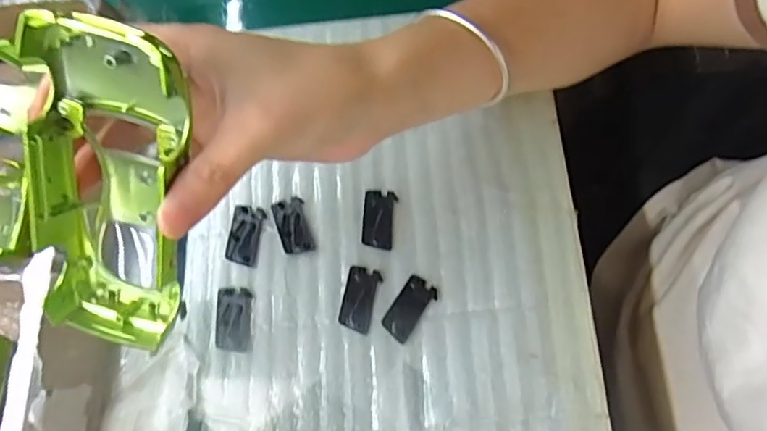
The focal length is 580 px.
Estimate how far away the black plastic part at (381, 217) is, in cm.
31.8
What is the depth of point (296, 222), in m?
0.319
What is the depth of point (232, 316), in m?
0.305
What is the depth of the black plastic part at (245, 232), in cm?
32.3
